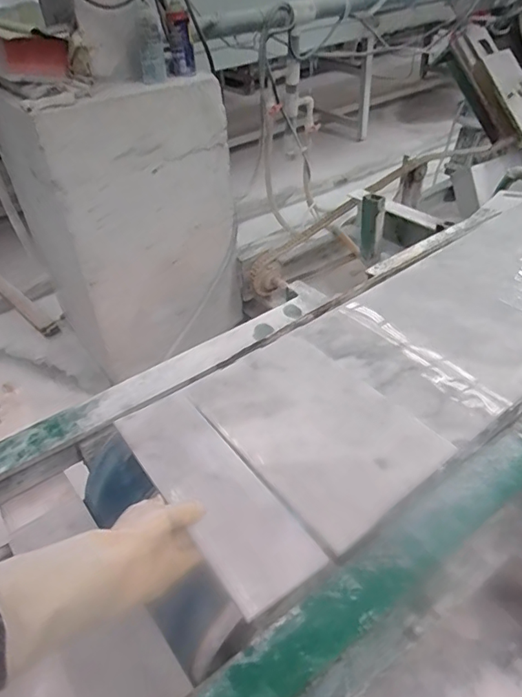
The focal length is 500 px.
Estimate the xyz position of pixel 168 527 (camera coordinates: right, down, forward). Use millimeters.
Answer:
(-90, 174, 488)

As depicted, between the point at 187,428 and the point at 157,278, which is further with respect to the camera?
the point at 157,278

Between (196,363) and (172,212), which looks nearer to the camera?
(196,363)

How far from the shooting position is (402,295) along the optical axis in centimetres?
82.1

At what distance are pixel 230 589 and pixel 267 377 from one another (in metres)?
0.290

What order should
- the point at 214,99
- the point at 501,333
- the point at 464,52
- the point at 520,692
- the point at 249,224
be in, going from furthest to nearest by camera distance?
1. the point at 249,224
2. the point at 214,99
3. the point at 464,52
4. the point at 520,692
5. the point at 501,333

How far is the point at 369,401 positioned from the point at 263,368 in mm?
158

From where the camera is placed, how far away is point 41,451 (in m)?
0.679

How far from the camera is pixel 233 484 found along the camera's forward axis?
22.43 inches

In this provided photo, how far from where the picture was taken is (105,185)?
1.308 metres

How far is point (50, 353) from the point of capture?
6.163 ft

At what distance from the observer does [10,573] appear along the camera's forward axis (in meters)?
0.380

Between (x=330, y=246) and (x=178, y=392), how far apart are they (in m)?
1.551

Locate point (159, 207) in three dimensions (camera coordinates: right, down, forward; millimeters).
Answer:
(-294, -408, 1452)

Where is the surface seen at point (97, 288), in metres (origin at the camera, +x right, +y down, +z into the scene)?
(-0.506, -0.187, 1.549)

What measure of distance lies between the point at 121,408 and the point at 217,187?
977 millimetres

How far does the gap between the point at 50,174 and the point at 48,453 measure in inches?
34.71

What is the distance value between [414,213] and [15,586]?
126.6 centimetres

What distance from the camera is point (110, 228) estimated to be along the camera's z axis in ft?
4.616

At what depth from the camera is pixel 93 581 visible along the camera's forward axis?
1.363ft

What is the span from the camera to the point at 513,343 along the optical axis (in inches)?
28.05

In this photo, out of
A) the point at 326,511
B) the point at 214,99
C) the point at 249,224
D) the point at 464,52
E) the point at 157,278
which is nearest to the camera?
the point at 326,511
